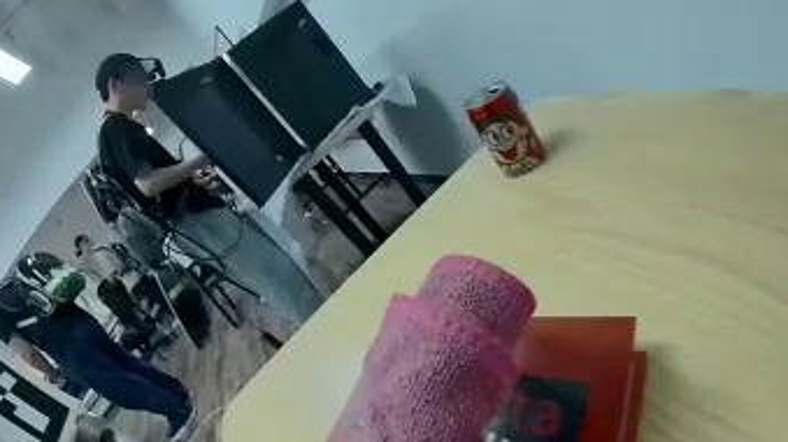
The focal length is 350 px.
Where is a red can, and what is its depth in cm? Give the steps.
Location: (498, 117)
Edges: (483, 88), (528, 170)
Apparent size = sqrt((528 - 483)^2 + (170 - 88)^2) = 94 px
Physical size ≈ 9.1 cm
Depth = focal length * physical size / apparent size = 350 * 9.1 / 94 = 33.9 cm
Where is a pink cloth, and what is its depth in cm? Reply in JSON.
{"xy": [440, 371], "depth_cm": 9.5}
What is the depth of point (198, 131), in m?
0.854
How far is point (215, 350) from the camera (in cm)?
253.1
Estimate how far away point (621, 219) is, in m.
0.232
